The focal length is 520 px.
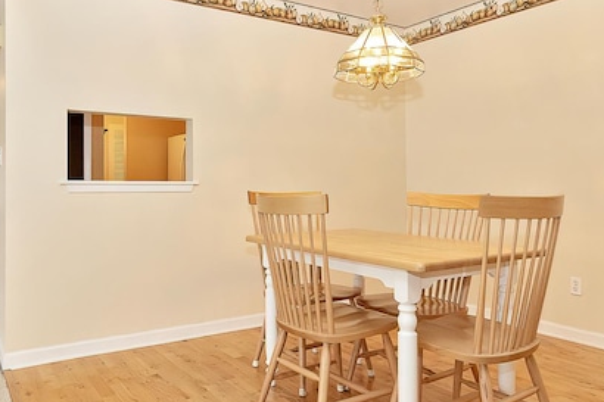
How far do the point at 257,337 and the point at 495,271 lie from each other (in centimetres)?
196

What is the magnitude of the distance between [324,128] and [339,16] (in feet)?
3.13

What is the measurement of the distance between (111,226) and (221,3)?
67.3 inches

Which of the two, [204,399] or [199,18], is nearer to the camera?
[204,399]

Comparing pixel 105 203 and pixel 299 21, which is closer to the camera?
pixel 105 203

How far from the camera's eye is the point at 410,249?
2188 mm

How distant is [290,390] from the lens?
2612mm

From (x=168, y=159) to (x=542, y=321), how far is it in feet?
12.3

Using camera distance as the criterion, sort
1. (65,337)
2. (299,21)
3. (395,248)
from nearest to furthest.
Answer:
1. (395,248)
2. (65,337)
3. (299,21)

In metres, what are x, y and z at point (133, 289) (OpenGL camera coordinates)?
(-1.07, -0.55, -3.28)

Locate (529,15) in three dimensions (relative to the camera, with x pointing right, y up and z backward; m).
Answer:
(1.61, 1.32, -3.66)

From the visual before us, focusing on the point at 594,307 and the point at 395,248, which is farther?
the point at 594,307

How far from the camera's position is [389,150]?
179 inches

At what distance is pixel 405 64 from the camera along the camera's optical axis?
2589 mm

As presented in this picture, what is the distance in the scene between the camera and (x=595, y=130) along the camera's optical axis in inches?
132

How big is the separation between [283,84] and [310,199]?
2139 mm

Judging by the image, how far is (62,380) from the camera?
2.72 metres

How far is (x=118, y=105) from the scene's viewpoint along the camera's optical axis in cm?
318

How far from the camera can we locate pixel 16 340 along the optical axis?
9.53 feet

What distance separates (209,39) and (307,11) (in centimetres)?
93

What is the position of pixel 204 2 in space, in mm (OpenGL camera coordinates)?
(-678, 1375, -3484)

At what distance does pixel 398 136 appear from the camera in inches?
181

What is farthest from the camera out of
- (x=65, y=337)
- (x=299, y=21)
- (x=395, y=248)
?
(x=299, y=21)
